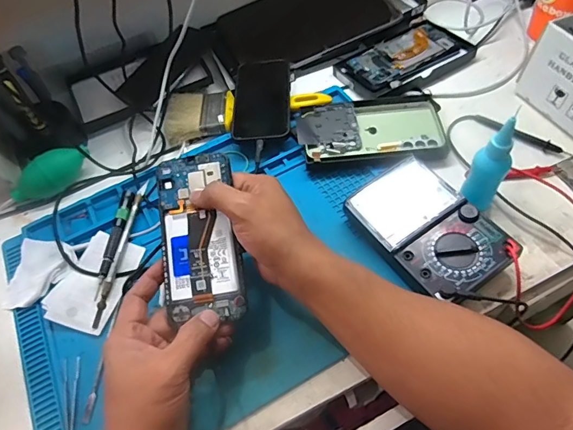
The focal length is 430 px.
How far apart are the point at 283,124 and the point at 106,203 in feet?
0.80

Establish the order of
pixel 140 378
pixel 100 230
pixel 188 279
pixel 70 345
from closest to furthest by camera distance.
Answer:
pixel 140 378 → pixel 188 279 → pixel 70 345 → pixel 100 230

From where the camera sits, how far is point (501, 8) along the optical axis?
2.257 ft

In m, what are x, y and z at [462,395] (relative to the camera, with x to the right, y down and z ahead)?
(0.134, 0.137, 0.329)

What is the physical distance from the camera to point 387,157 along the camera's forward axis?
1.712 ft

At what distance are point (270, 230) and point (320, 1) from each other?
0.49 m

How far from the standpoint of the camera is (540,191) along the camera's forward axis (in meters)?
0.48

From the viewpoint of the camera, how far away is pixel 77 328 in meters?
0.43

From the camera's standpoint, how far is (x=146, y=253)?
18.48 inches

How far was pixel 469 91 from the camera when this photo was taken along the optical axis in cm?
59.9

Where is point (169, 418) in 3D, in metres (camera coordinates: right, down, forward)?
(-0.091, 0.157, 0.326)

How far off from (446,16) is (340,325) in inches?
22.97

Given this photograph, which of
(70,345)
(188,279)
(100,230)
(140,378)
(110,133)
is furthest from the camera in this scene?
(110,133)

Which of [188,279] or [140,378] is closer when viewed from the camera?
[140,378]

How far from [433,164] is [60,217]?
0.46 metres

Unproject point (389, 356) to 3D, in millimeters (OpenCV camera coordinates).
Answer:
(83, 114, 346)

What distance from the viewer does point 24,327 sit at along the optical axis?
44.4 cm

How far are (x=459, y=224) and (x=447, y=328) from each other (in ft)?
0.42

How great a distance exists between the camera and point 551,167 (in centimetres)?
50.3

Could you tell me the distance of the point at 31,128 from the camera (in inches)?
20.34

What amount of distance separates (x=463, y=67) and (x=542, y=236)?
0.29m

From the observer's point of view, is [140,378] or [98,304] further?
[98,304]

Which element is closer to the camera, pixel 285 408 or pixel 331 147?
pixel 285 408
